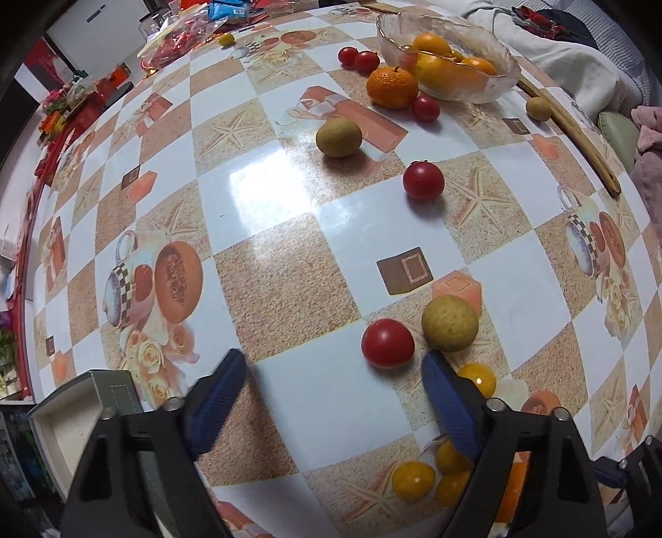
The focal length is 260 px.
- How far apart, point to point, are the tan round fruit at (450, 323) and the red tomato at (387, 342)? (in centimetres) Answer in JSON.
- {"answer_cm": 2.9}
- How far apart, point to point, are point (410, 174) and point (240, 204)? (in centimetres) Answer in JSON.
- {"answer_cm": 10.2}
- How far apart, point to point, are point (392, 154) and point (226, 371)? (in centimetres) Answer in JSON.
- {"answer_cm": 15.3}
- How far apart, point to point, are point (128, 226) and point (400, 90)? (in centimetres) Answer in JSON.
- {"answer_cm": 23.0}
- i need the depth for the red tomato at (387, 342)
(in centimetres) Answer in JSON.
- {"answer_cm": 10.6}
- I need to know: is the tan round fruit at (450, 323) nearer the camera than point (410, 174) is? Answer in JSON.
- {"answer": true}
